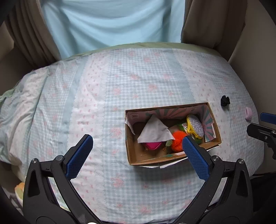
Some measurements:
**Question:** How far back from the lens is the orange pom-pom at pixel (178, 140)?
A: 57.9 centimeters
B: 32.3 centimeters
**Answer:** B

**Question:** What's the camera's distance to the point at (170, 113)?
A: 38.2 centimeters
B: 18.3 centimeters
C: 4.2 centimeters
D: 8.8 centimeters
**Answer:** A

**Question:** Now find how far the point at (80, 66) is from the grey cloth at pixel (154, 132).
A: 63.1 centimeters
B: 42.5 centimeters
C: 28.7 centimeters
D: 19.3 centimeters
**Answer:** A

